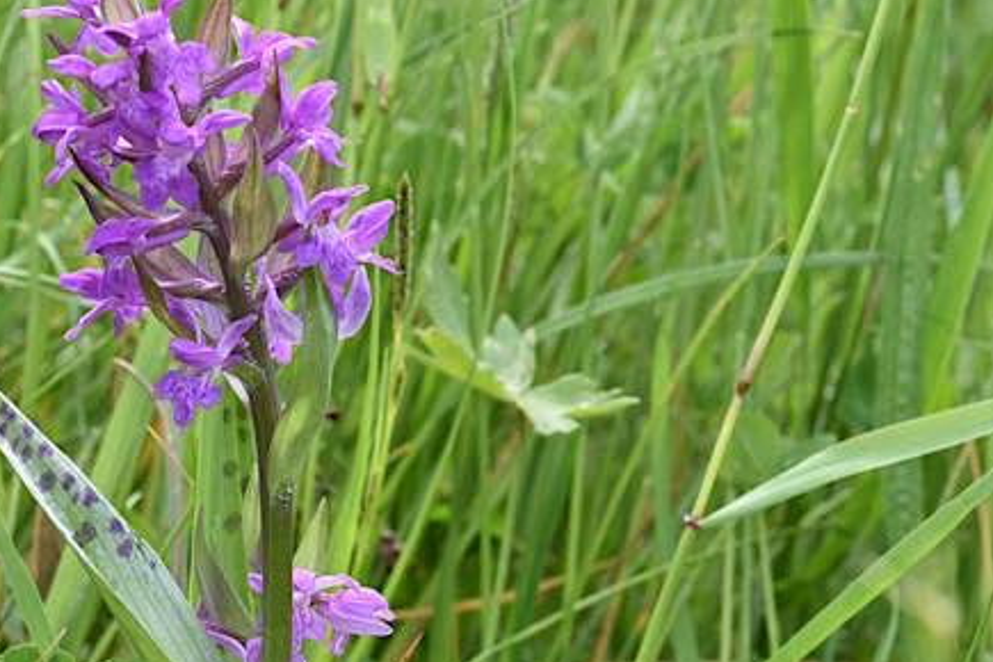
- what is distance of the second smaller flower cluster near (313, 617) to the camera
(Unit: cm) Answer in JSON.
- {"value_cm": 47.6}
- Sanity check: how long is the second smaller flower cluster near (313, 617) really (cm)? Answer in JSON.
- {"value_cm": 2.4}
